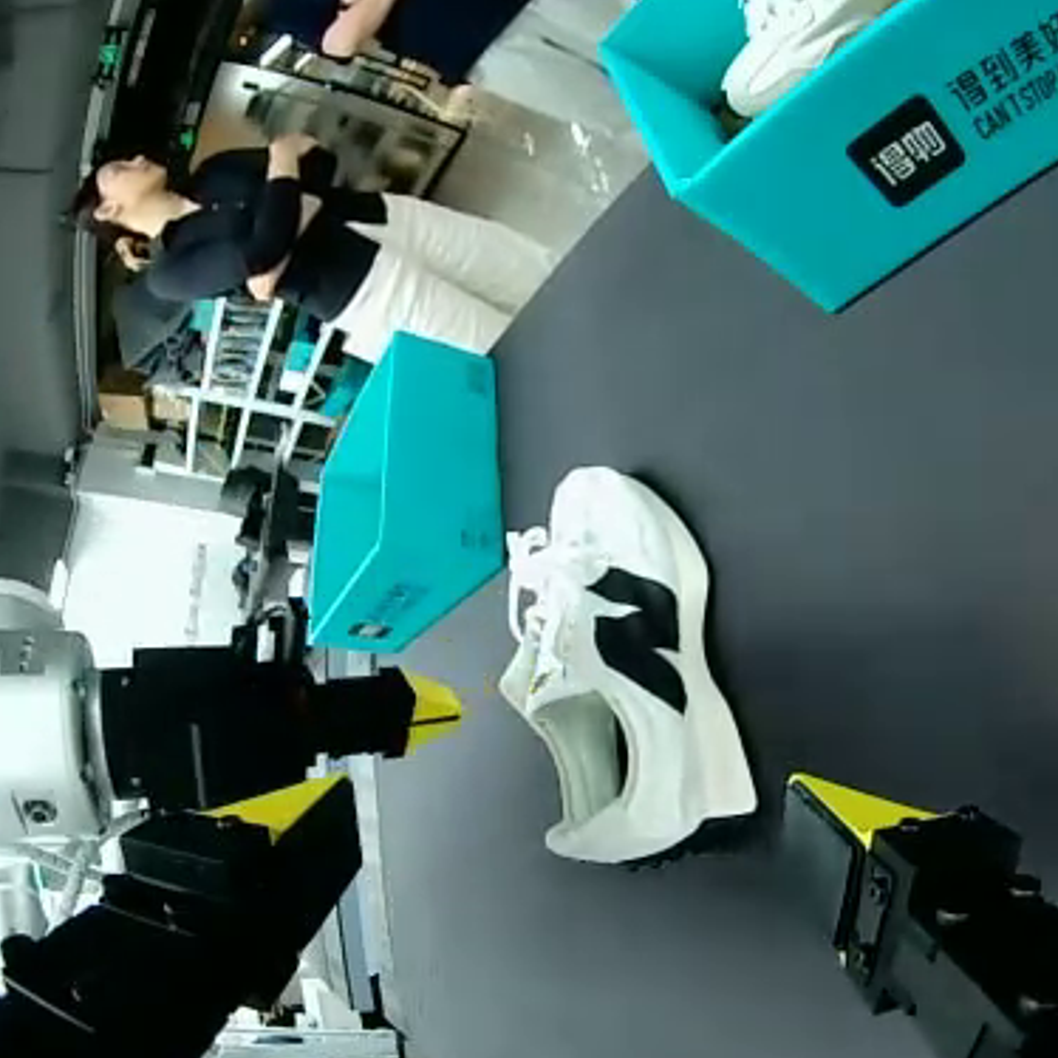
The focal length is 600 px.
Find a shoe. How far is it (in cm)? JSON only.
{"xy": [606, 663], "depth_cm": 33.9}
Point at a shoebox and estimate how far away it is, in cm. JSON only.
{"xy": [940, 128], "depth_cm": 19.3}
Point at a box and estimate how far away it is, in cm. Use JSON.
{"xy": [411, 493], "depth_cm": 59.7}
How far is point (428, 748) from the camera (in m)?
0.74
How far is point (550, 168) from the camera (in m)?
2.65
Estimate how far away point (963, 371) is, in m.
0.26
